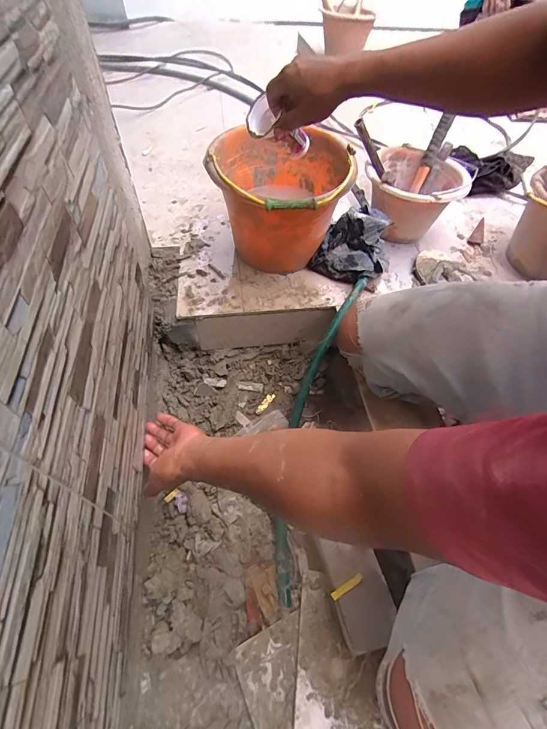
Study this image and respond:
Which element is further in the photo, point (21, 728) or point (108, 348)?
point (108, 348)

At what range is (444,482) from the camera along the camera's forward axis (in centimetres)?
19.2

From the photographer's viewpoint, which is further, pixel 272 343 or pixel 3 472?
pixel 272 343

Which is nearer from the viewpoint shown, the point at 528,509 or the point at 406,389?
the point at 528,509

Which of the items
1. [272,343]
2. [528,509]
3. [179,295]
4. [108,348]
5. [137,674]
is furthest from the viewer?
[272,343]

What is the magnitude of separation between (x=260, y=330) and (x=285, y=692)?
1.867 feet

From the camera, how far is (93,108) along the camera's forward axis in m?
0.46

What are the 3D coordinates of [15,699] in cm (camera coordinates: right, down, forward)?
(-15.5, 20.1, 21.5)

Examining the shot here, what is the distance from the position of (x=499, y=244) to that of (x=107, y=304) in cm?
103.0

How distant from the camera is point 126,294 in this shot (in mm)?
512

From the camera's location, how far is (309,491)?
0.29 m

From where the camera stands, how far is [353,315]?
554mm

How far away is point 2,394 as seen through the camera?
0.23m

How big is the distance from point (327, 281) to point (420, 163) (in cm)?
51.5

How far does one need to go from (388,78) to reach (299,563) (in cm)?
69.2

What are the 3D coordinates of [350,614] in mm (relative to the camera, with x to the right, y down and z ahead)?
(105, 339, 484)

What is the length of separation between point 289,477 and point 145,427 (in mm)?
325

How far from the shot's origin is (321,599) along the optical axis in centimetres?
53.6

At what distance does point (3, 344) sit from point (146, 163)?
0.91 m

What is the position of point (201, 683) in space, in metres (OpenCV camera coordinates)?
(-0.097, 0.428, 0.478)

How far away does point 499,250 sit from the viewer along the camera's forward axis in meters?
0.98

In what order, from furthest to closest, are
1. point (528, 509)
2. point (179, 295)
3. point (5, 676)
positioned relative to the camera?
point (179, 295)
point (5, 676)
point (528, 509)

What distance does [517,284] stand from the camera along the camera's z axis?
45.6cm
